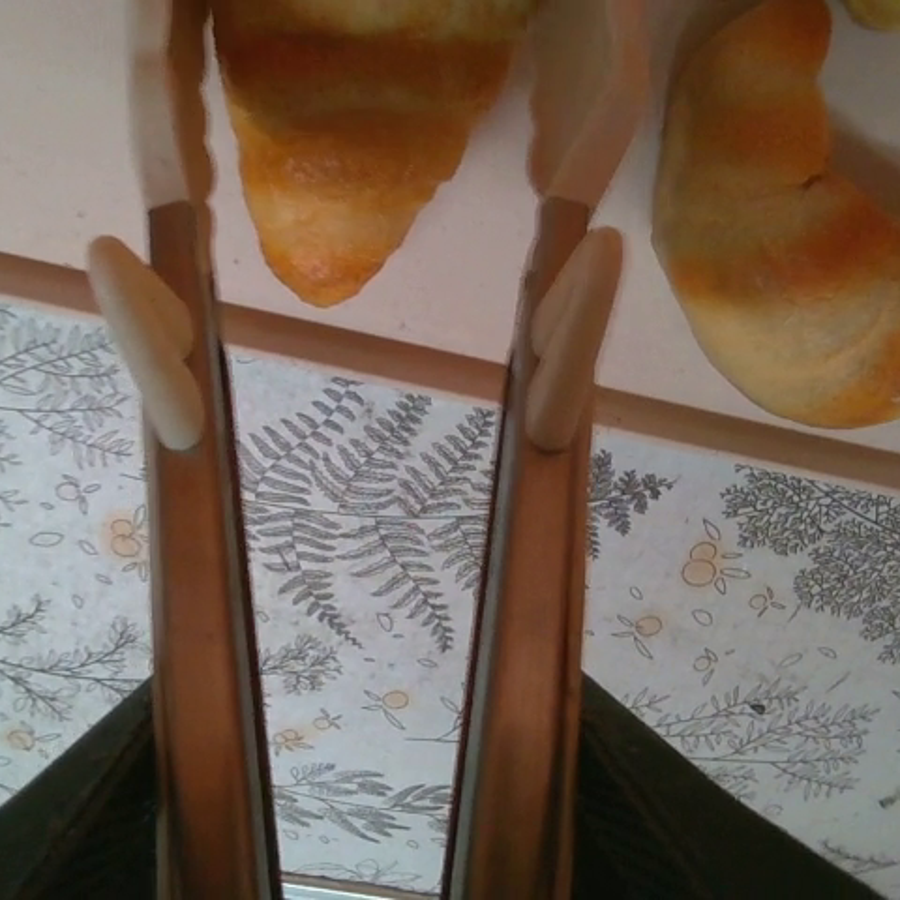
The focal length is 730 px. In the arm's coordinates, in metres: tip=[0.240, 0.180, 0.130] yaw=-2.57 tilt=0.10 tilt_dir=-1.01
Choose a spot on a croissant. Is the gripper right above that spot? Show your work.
Croissant: pixel (345, 149)
Spot straight below the gripper: (356, 416)
Offset right in the picture ≈ -0.001 m
Offset up in the picture ≈ 0.068 m
Picture right, in the arm's axes = (cos(yaw), sin(yaw)) = (cos(-2.57), sin(-2.57)) = (-0.841, -0.541)
Picture up, in the arm's axes = (-sin(yaw), cos(yaw)) = (0.541, -0.841)
Move = offset right · picture right + offset up · picture up = -0.001 · (-0.841, -0.541) + 0.068 · (0.541, -0.841) = (0.038, -0.057) m
Goal = tip + move = (0.240, 0.180) + (0.038, -0.057) = (0.278, 0.123) m
Length of the move = √(0.038² + (-0.057)²) = 0.069 m
Lined up (within 0.02 m)? 0.069 ≥ 0.02, so no
